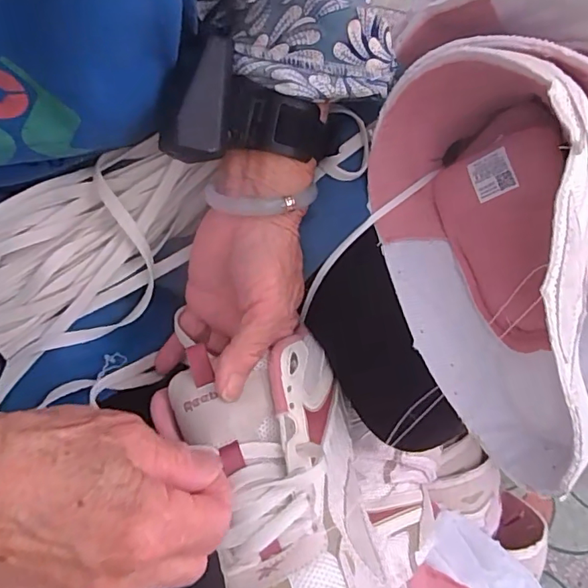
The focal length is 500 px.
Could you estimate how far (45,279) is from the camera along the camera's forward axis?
33.2cm

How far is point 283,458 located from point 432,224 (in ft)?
0.551

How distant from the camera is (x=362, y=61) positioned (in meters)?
0.279

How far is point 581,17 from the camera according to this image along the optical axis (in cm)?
26.0

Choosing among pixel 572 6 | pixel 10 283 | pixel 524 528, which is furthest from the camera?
pixel 524 528

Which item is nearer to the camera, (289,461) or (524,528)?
(289,461)

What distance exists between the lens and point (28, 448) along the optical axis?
0.208m

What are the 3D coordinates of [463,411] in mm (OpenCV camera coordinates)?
(102, 67, 293)

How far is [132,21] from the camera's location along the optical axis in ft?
0.735

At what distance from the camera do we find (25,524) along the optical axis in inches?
8.00

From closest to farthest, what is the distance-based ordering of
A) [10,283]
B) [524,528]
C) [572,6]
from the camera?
[572,6], [10,283], [524,528]

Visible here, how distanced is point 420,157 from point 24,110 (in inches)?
8.89

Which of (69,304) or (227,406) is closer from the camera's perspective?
(227,406)

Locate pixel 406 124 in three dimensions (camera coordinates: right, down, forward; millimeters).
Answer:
(74, -109, 303)

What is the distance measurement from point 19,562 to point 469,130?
0.320m

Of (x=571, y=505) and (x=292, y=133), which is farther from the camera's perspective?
(x=571, y=505)

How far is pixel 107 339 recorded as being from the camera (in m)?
0.344

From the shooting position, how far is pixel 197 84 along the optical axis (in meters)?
0.270

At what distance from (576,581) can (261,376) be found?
547mm

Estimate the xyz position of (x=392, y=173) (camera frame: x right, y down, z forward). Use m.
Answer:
(0.067, -0.080, 0.317)

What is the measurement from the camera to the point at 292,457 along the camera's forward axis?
288 millimetres

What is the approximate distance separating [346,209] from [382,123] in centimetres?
5.9

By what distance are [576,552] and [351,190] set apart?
0.559 meters
